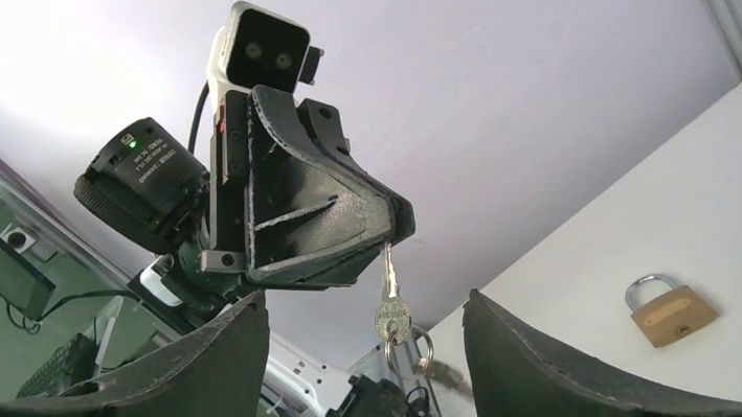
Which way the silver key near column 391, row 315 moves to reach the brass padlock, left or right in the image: right.
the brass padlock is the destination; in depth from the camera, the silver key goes farther
